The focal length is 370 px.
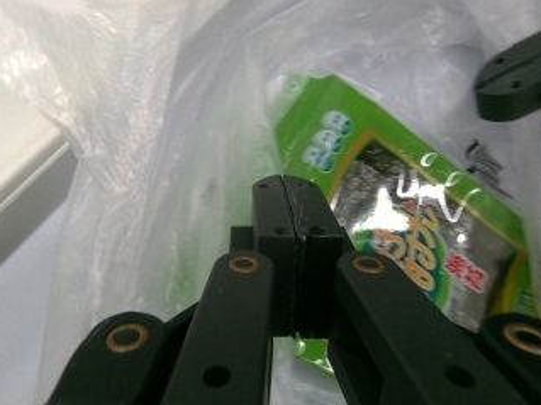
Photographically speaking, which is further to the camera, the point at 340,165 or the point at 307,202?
the point at 340,165

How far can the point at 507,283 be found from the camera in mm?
167

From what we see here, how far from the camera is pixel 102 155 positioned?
0.12 metres

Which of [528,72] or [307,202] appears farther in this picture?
[528,72]

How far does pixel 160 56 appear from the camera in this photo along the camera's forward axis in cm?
14.8

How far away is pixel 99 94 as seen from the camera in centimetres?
13.2

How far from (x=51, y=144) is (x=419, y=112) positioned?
0.17 metres

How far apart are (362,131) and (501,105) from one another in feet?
0.16

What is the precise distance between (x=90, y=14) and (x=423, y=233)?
0.16m

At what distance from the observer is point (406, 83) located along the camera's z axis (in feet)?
0.64

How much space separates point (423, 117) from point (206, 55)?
11.1 cm

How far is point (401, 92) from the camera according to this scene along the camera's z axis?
0.628ft

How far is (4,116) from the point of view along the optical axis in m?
0.12

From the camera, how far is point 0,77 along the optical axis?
0.419 feet

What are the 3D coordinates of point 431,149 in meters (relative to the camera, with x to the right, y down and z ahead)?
(0.071, -0.023, 0.167)

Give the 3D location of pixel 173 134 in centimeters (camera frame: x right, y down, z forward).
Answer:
(-3.8, -2.7, 14.3)

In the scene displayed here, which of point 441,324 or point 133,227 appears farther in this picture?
point 133,227

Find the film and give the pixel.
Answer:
(141,126)
